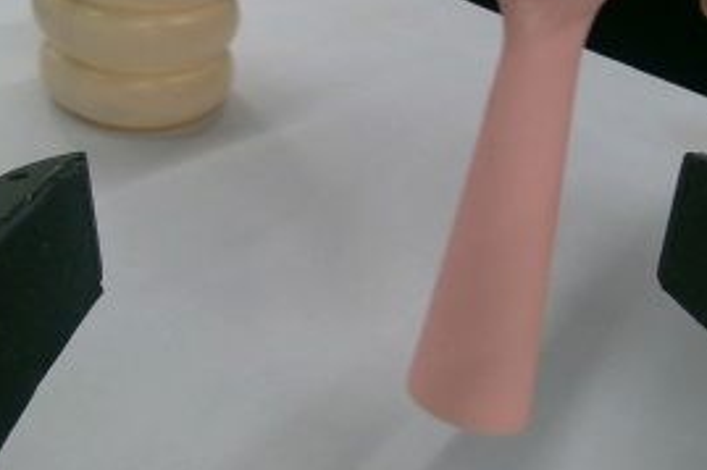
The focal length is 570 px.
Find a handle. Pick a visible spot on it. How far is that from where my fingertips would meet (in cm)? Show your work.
Where the fingertips would meet: pixel (369, 173), depth ≈ 11.2 cm
Handle: pixel (474, 366), depth ≈ 14.2 cm
Ahead = object depth − fingertip depth = 14.2 − 11.2 = 3.0 cm
Right of the fingertips ≈ 2.9 cm
Down from the fingertips ≈ 4.9 cm
Straight-line distance = √(ahead² + right² + down²) = √(3.0² + 2.9² + 4.9²) = 6.4 cm
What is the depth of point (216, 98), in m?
0.31
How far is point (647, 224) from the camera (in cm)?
30.6
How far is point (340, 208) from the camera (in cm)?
27.8
